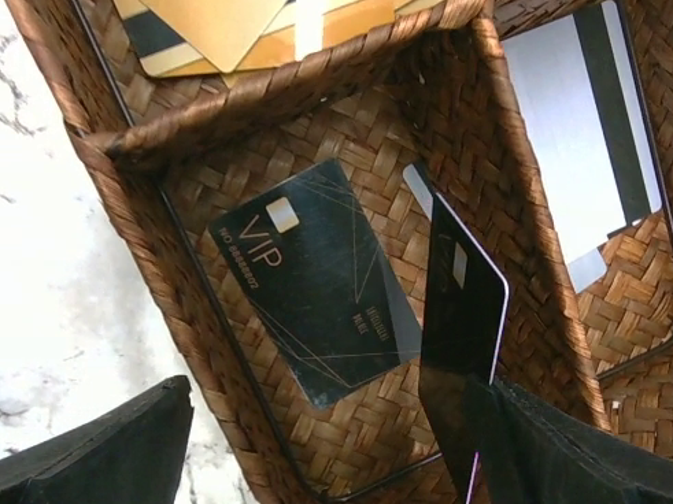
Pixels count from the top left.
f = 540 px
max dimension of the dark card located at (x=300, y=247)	8 centimetres.
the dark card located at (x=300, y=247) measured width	5 centimetres.
